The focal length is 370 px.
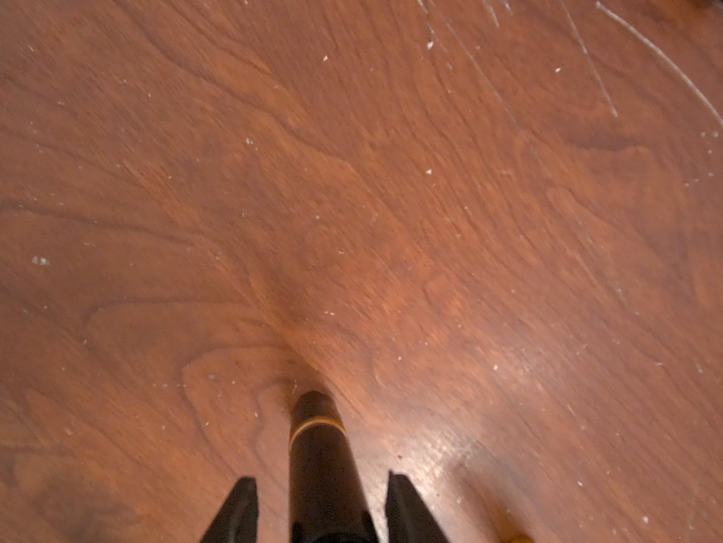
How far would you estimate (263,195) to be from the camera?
5.78 inches

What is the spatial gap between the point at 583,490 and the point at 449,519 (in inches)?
2.51

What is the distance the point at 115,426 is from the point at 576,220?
0.208 meters

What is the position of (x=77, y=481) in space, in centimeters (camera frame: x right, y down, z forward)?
(-11.2, 7.7, 13.6)

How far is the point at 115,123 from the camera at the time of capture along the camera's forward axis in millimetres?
135

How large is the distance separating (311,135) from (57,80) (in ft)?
0.317

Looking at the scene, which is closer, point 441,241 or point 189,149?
point 189,149

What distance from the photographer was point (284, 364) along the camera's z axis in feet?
0.492

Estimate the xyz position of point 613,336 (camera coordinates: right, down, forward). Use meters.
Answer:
(0.111, 0.027, 0.179)

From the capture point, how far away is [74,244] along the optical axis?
0.134 meters

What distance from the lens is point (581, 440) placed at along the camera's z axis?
17.7 centimetres

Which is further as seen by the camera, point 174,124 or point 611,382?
point 611,382

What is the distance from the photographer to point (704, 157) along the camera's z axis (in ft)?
0.605

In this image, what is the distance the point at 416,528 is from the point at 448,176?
0.124 metres

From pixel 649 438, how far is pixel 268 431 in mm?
173

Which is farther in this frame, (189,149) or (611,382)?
(611,382)

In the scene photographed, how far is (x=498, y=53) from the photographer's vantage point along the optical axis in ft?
0.536

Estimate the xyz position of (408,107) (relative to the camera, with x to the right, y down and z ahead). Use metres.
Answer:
(0.018, -0.063, 0.157)

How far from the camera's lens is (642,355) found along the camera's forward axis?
0.182 meters

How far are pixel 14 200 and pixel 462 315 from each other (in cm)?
18.2

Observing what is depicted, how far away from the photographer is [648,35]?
0.579 feet
